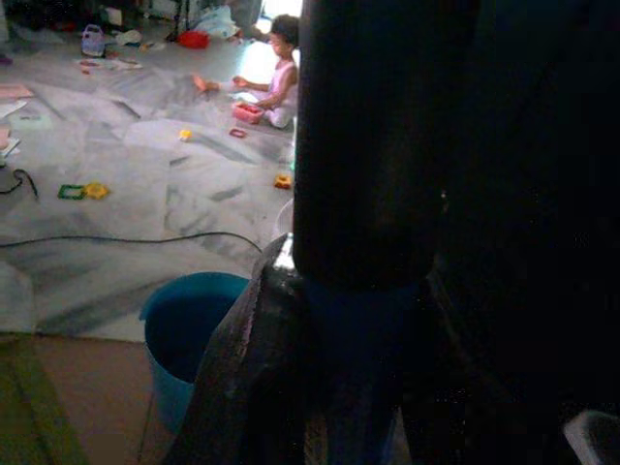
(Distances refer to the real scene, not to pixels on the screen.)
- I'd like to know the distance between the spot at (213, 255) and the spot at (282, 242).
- Approx. 113.0 cm.
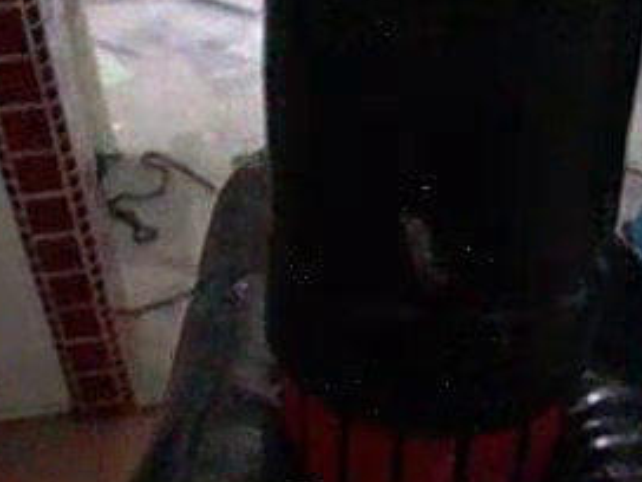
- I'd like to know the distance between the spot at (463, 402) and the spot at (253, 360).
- Approx. 2.0 cm.
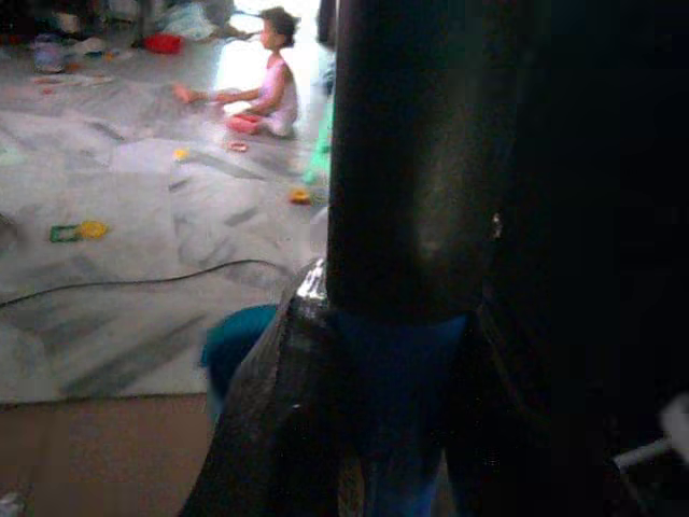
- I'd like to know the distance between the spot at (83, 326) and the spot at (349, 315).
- Approx. 106.4 cm.
